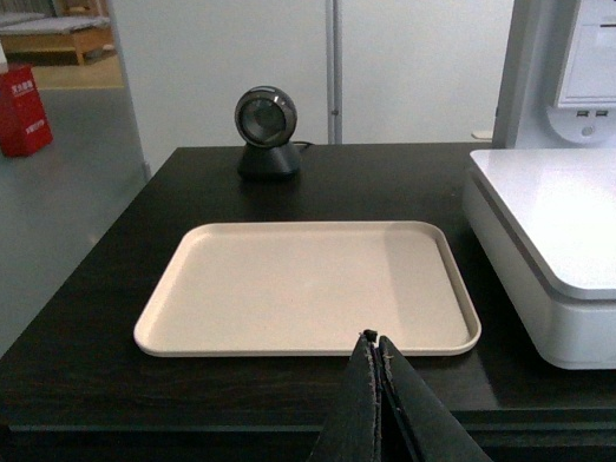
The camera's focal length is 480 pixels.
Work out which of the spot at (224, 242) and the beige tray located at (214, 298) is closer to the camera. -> Looks like the beige tray located at (214, 298).
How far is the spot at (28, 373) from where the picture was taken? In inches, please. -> Around 15.7 in.
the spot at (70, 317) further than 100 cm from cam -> no
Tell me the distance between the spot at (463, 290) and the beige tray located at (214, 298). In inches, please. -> Just about 9.5 in.
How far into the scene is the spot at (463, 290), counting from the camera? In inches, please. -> The spot at (463, 290) sits about 17.3 in away.
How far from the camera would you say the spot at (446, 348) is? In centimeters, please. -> Close to 37.8 cm.
